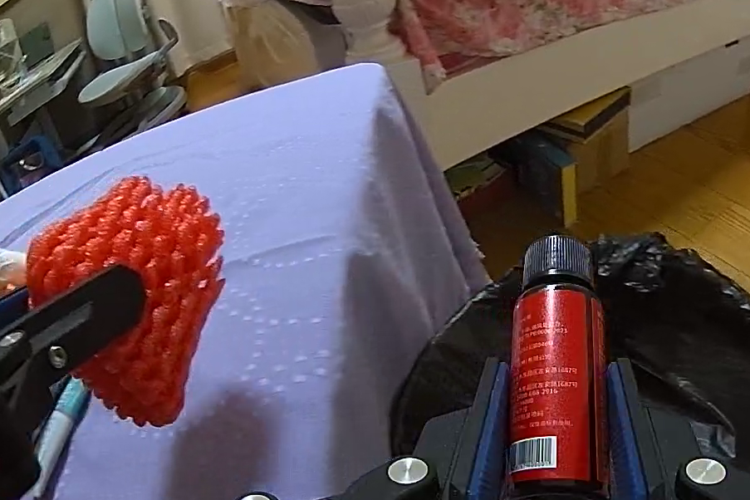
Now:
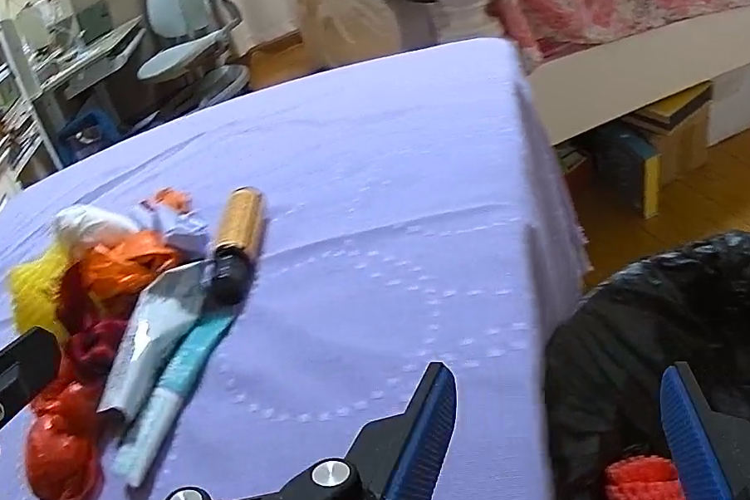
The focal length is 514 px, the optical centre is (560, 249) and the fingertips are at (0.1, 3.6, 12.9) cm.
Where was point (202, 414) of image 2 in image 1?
[88, 433]
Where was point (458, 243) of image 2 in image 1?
[289, 274]
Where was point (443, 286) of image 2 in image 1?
[270, 316]
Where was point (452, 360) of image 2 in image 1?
[266, 384]
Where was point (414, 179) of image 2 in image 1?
[268, 212]
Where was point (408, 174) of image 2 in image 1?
[264, 207]
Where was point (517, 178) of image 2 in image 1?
[354, 209]
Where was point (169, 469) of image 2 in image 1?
[64, 482]
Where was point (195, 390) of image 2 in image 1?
[83, 413]
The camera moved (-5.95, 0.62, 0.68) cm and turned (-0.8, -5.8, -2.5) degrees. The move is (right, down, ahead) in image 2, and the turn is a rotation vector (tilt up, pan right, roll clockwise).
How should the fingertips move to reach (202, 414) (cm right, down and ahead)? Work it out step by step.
Same point in image 1: (88, 433)
Lens distortion: too large to triangulate
Depth by eye: about 16.3 cm
Right of the camera: about -14.5 cm
Down from the camera: about 6.7 cm
Offset = (right, down, depth) - fingertips = (-14.5, 6.7, 16.3) - (0.1, 3.6, 12.9) = (-14.6, 3.1, 3.4) cm
Between the fingers? no
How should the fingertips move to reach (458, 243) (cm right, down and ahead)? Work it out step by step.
Same point in image 1: (289, 274)
Lens distortion: too large to triangulate
Depth by eye: about 22.0 cm
Right of the camera = (x - centre x) * depth / focal length = (458 - 560) * 22.0 / 514 = -4.4 cm
Down from the camera = (y - centre y) * depth / focal length = (243 - 249) * 22.0 / 514 = -0.3 cm
Offset = (right, down, depth) - fingertips = (-4.4, -0.3, 22.0) - (0.1, 3.6, 12.9) = (-4.5, -3.9, 9.1) cm
Between the fingers? no
